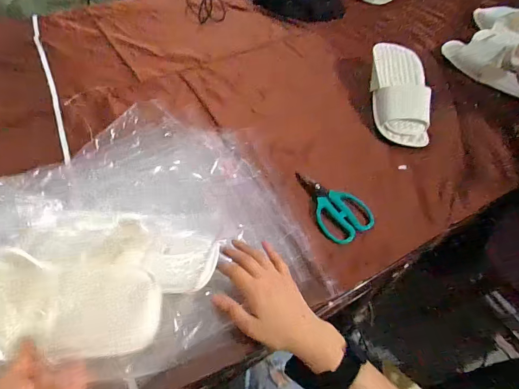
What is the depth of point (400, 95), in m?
0.67
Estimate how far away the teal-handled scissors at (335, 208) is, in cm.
55.7
